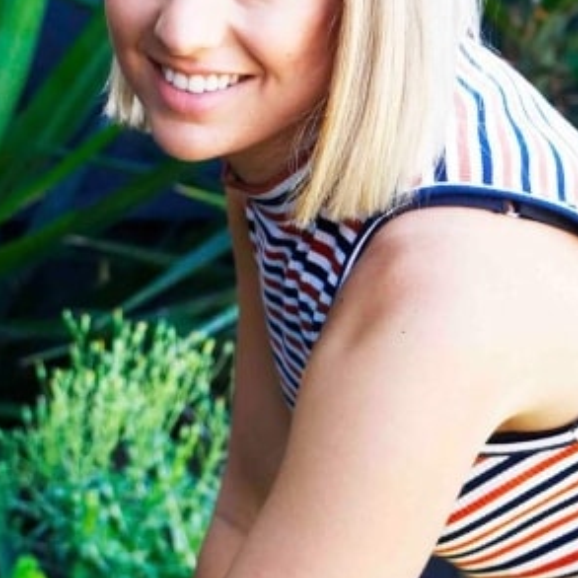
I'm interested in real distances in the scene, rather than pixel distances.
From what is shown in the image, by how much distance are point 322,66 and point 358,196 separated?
0.10 meters

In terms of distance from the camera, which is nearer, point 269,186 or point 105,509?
point 269,186

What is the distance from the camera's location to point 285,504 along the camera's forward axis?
122 cm

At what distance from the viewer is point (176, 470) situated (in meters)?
2.75

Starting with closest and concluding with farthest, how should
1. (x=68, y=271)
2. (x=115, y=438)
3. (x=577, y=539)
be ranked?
(x=577, y=539) < (x=115, y=438) < (x=68, y=271)

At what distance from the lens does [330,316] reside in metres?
1.29

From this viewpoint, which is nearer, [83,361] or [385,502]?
[385,502]

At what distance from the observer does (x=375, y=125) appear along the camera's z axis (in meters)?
1.33

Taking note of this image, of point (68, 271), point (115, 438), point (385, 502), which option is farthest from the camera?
point (68, 271)

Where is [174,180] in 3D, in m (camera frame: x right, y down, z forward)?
(-0.16, -0.15, 2.94)

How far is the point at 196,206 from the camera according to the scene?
10.8 feet

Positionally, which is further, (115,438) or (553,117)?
(115,438)

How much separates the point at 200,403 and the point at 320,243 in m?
1.60

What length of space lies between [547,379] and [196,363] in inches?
58.4

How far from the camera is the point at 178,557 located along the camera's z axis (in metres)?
2.76

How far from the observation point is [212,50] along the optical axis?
1.33 metres

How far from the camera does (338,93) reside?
4.42ft

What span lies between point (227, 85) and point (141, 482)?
1.47 m

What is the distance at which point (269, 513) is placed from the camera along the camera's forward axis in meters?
1.22

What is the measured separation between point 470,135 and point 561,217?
0.31ft

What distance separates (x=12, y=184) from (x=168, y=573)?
655 mm

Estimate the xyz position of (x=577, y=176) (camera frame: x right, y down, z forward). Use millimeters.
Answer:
(189, -74, 1375)

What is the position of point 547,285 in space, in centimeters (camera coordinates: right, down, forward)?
(16, 0, 129)
